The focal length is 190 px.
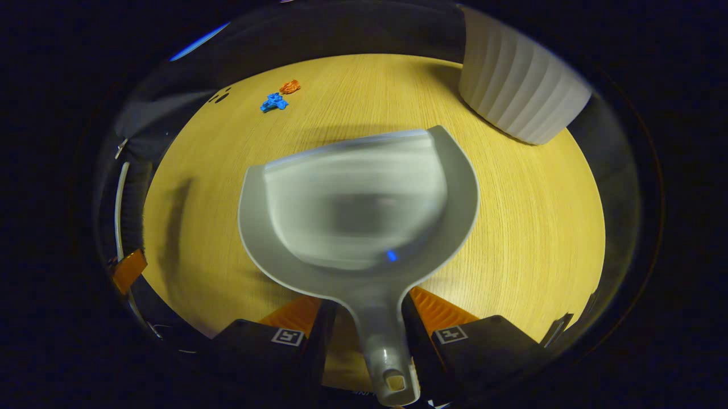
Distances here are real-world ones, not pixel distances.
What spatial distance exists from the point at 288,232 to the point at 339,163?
0.089 m

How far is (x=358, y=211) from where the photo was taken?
16.0cm

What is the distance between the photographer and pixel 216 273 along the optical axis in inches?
6.05

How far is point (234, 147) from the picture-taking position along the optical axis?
0.216 meters

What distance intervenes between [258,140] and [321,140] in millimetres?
103

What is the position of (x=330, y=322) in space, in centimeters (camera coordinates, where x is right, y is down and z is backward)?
(-2.2, 8.2, -9.3)

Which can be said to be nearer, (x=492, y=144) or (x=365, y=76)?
(x=492, y=144)

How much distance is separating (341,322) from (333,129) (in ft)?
0.784

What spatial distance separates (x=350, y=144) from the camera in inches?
6.70

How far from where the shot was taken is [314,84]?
0.256m

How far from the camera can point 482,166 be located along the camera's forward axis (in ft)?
0.570

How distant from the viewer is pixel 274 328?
0.066m

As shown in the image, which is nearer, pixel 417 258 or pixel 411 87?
pixel 417 258

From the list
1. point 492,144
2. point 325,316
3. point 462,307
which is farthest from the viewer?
point 492,144

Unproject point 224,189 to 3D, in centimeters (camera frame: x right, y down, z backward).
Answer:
(-19.0, -3.0, -19.0)

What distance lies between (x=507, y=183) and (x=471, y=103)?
14.5 centimetres

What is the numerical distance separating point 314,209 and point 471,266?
0.522ft

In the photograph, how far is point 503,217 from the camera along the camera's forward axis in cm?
15.2

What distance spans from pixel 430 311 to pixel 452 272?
0.201 feet

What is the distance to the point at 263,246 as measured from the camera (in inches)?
5.31

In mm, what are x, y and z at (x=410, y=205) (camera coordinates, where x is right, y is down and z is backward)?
(40, -4, -156)

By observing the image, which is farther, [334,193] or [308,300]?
[334,193]

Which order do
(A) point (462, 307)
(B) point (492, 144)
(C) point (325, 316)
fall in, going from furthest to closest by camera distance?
(B) point (492, 144) > (A) point (462, 307) > (C) point (325, 316)
